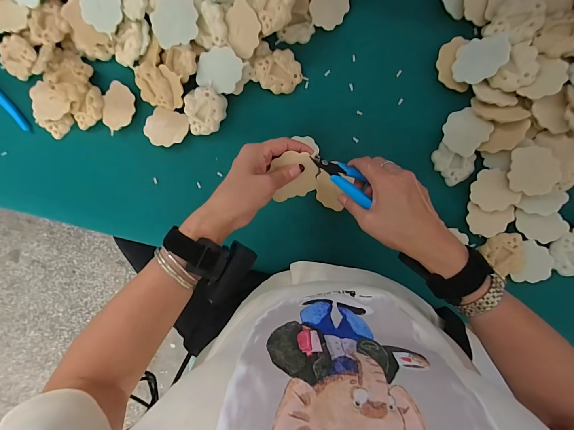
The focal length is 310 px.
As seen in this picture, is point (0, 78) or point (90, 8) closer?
point (90, 8)

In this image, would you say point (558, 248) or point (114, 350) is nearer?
point (114, 350)

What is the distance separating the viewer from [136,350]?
28.5cm

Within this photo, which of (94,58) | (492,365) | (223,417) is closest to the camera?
(223,417)

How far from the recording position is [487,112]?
15.71 inches

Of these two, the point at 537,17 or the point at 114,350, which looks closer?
the point at 114,350

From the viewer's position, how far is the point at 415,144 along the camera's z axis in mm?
441

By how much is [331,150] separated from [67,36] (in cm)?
42.2

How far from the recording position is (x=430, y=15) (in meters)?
0.41

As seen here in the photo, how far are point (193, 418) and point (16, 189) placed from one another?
1.741 ft

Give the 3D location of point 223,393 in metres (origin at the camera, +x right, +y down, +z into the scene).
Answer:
(-0.034, 0.094, 0.162)

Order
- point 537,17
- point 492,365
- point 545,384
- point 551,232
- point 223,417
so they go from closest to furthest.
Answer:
point 223,417 → point 545,384 → point 492,365 → point 537,17 → point 551,232

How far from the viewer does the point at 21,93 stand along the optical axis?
0.47m

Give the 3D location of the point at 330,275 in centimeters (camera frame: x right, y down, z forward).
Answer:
(5.3, 7.4, 37.5)

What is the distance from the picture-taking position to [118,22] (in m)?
0.42

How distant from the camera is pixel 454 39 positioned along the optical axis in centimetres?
40.9

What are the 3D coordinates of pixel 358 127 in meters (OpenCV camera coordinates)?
(0.104, -0.127, 0.446)

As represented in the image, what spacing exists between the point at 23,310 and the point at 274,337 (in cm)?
161.7

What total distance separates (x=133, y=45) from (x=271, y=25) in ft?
0.64

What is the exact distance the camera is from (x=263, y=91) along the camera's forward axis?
1.466 ft

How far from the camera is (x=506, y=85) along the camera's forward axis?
0.39 metres

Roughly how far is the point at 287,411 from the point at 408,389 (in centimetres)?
6.7

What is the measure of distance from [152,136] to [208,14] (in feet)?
0.60
